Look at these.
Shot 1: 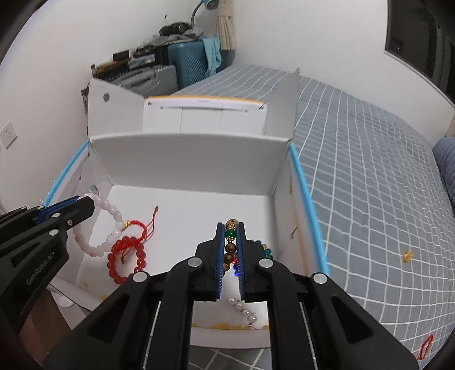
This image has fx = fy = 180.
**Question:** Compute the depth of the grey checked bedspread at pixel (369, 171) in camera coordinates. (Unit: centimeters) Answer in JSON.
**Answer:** {"value_cm": 39.5}

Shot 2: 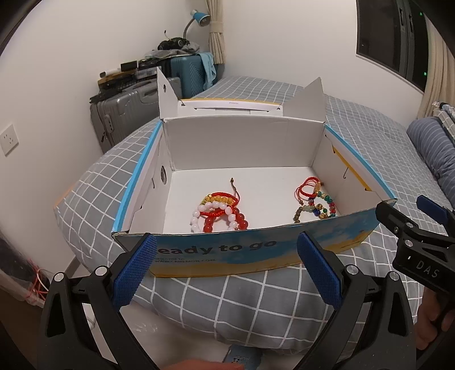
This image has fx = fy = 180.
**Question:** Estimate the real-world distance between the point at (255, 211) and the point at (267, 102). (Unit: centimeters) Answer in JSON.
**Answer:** {"value_cm": 40.6}

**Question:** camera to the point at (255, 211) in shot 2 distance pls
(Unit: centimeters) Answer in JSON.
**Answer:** {"value_cm": 28.7}

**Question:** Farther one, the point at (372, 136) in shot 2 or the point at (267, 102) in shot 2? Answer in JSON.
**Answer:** {"value": "point at (372, 136) in shot 2"}

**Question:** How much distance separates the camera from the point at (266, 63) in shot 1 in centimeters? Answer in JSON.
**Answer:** {"value_cm": 93.3}

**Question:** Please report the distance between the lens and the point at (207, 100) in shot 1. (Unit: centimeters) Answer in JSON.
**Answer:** {"value_cm": 41.9}

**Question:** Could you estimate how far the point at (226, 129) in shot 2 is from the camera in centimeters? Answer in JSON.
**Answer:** {"value_cm": 30.9}

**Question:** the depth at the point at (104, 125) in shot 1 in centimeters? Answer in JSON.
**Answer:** {"value_cm": 25.6}

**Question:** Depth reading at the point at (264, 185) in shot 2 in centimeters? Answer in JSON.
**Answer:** {"value_cm": 33.4}

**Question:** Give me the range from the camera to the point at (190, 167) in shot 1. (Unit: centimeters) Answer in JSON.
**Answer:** {"value_cm": 26.6}

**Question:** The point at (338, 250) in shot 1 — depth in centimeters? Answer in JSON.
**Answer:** {"value_cm": 23.2}

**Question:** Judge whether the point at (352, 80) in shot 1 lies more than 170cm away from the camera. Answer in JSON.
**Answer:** {"value": false}

